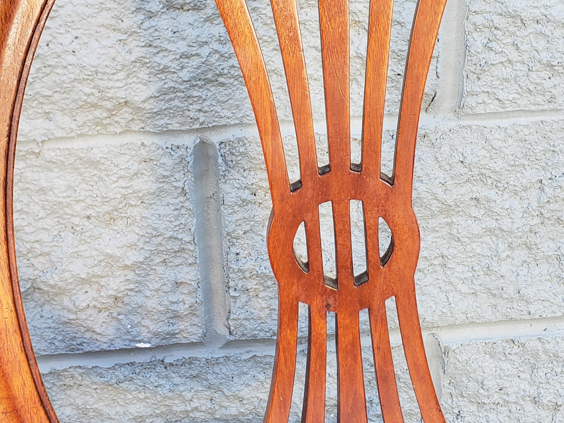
Calculate the distance from the painted concrete block @ column 107, row 244 to the carved wood splat @ column 341, row 179.
(1) 203 millimeters
(2) 963 millimeters
(3) 341 millimeters
(4) 573 millimeters
3
Is the painted concrete block @ column 107, row 244 at a shallower depth than the carved wood splat?
(1) Yes
(2) No
2
From where this photo was taken, how far away is point column 87, row 85?
(1) 544 millimeters
(2) 1060 millimeters
(3) 279 millimeters
2
What's the distance to point column 100, row 373 from the camera position?
(1) 3361 millimeters
(2) 1145 millimeters
(3) 5757 millimeters
(4) 1962 millimeters
2
How far is point column 100, row 373 away from point column 220, row 150?
(1) 429 millimeters
(2) 236 millimeters
2
Next, the distance between point column 176, row 163 and point column 87, row 85.
(1) 56 millimeters
(2) 100 millimeters
(3) 179 millimeters
(4) 32 millimeters
2
